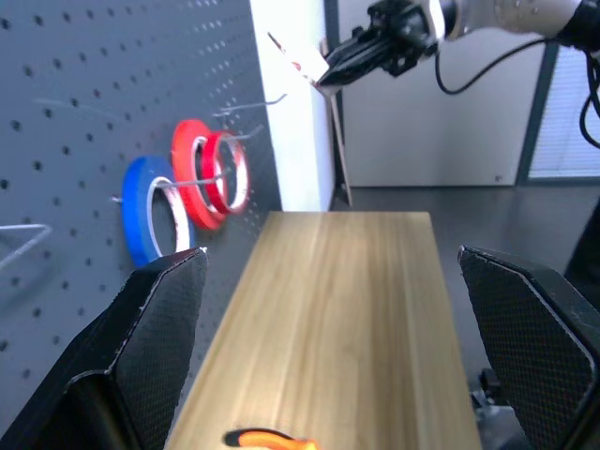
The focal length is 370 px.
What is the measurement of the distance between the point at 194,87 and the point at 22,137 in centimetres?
22.5

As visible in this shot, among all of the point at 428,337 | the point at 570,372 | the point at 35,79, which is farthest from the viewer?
the point at 428,337

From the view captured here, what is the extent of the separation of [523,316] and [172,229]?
309mm

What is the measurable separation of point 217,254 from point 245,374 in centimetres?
14.6

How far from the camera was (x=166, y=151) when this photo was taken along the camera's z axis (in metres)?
0.334

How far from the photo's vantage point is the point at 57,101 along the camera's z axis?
8.77 inches

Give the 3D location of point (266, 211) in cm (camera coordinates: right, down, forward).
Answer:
(-5.9, -3.1, 66.1)

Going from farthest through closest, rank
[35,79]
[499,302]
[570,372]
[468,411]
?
[468,411] → [35,79] → [499,302] → [570,372]

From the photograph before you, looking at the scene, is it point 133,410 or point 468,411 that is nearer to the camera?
point 133,410

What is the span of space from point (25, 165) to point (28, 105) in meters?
0.034

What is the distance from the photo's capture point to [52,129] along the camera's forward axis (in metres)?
0.218

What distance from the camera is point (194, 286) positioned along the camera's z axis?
9.4 centimetres

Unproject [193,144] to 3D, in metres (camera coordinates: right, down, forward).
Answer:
(-0.102, -0.081, 0.355)

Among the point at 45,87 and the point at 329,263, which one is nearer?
the point at 45,87

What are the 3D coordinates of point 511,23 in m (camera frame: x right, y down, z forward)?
(0.214, -0.209, 0.368)

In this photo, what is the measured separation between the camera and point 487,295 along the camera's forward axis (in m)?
0.090

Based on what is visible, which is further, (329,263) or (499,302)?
(329,263)

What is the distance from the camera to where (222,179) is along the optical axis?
15.22 inches

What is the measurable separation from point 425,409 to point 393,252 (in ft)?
0.796

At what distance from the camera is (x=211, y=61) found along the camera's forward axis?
1.443 ft

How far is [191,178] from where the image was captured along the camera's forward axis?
341 mm

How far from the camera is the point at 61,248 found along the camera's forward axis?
0.734ft
